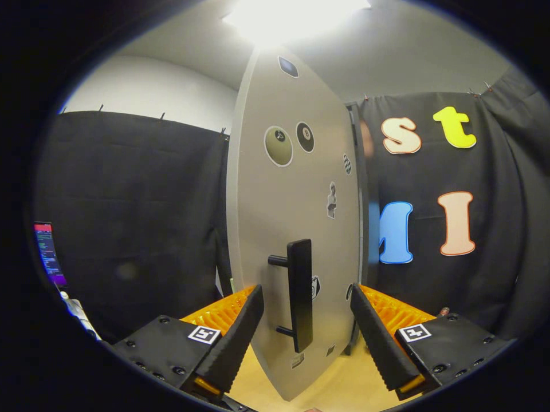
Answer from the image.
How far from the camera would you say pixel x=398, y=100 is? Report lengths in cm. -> 72
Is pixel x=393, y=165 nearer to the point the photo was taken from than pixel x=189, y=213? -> Yes.
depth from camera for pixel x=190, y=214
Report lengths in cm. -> 114
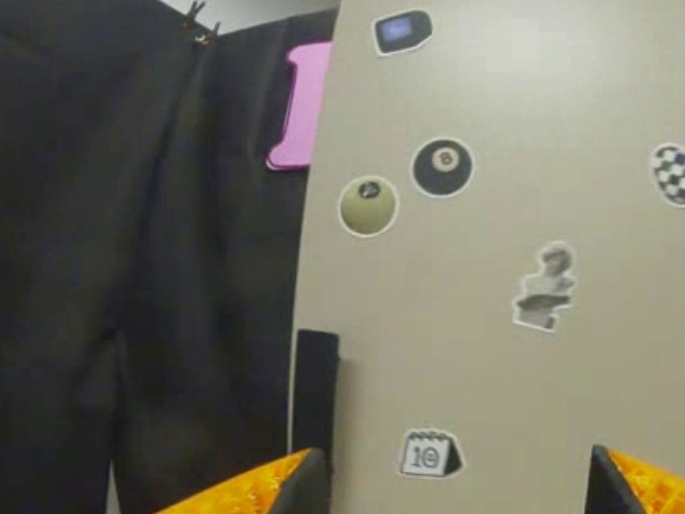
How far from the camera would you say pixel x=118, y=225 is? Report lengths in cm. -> 101
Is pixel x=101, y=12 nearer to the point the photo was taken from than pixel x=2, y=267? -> No.
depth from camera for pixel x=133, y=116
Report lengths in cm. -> 107
